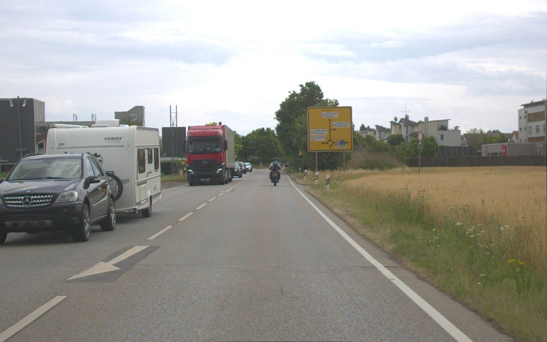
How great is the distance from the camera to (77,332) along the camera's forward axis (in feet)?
27.8

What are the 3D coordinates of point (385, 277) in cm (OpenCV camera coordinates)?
(149, 142, 1273)

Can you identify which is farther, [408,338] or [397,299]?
[397,299]

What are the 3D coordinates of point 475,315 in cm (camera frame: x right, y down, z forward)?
(199, 144, 956)

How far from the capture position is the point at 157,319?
911 centimetres

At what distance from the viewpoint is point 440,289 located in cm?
1165

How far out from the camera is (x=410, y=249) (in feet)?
52.0

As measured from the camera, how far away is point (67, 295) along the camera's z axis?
1072 centimetres

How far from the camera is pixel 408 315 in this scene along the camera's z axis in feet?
31.3

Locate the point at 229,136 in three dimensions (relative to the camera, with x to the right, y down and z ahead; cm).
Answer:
(-282, -207, 6511)

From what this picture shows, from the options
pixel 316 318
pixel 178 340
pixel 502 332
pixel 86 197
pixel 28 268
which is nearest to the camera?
pixel 178 340

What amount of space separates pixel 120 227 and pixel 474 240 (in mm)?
9596

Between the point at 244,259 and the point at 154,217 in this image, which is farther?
the point at 154,217

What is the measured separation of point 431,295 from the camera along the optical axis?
10.9 meters

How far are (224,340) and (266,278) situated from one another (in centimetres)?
424

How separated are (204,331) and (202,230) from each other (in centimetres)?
1215

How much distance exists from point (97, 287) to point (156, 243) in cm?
613

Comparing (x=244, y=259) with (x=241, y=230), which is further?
(x=241, y=230)

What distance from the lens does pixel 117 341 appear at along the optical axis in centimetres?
805

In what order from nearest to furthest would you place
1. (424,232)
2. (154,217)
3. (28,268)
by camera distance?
(28,268) → (424,232) → (154,217)

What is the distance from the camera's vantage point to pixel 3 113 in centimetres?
3044

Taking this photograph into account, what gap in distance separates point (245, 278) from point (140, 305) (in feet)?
8.05

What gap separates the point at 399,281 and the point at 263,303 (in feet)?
8.76
